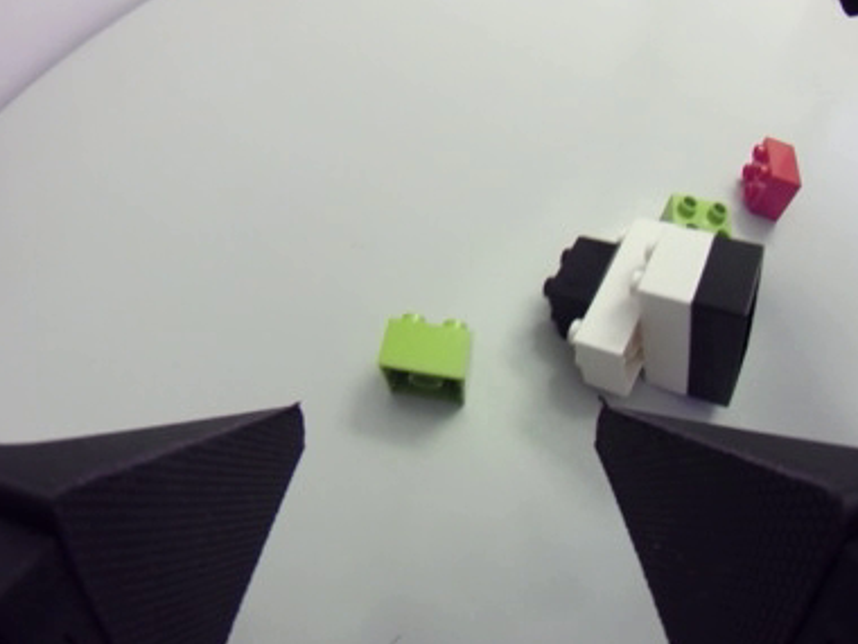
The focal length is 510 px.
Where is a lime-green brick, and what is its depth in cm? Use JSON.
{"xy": [427, 346], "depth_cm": 18.2}
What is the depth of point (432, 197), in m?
0.254
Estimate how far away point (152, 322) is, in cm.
22.6
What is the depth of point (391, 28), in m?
0.335
